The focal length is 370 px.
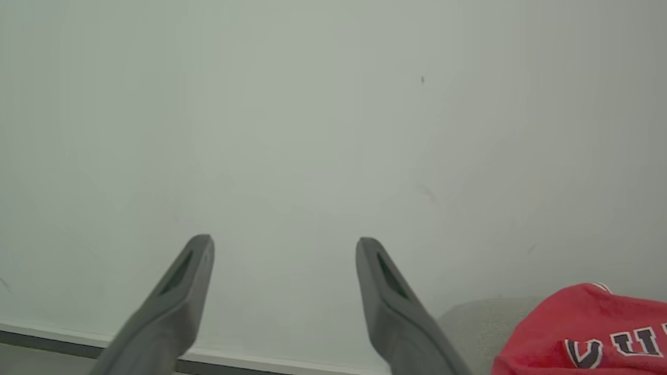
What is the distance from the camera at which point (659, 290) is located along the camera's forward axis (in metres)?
0.586

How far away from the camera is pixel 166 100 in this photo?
579 millimetres

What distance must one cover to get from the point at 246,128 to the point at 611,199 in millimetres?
554

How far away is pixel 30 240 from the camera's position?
26.89 inches

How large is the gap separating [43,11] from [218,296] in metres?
0.579

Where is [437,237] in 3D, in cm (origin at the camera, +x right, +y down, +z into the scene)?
(16.4, 8.3, 60.1)

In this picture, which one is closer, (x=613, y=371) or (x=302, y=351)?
(x=613, y=371)

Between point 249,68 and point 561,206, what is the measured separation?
0.510 metres

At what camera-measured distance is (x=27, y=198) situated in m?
0.655

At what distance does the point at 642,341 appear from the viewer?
10.72 inches

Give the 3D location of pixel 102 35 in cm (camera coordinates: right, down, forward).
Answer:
(-37.3, -24.8, 56.0)

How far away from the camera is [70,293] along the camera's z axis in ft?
2.333

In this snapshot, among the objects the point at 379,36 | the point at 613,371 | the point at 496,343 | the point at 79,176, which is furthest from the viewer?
the point at 79,176

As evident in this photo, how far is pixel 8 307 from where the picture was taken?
0.744 m

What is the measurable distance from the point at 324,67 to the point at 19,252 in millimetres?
758

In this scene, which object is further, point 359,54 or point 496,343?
point 359,54

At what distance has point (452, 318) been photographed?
465 millimetres

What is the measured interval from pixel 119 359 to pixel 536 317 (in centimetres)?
37.8

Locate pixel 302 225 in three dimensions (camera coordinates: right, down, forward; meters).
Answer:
(-0.055, 0.065, 0.617)

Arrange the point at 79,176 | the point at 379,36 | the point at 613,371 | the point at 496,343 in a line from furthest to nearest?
1. the point at 79,176
2. the point at 379,36
3. the point at 496,343
4. the point at 613,371

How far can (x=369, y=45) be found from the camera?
1.753 ft

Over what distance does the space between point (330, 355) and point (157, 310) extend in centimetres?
68.8

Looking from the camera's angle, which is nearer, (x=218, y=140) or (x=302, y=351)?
(x=218, y=140)
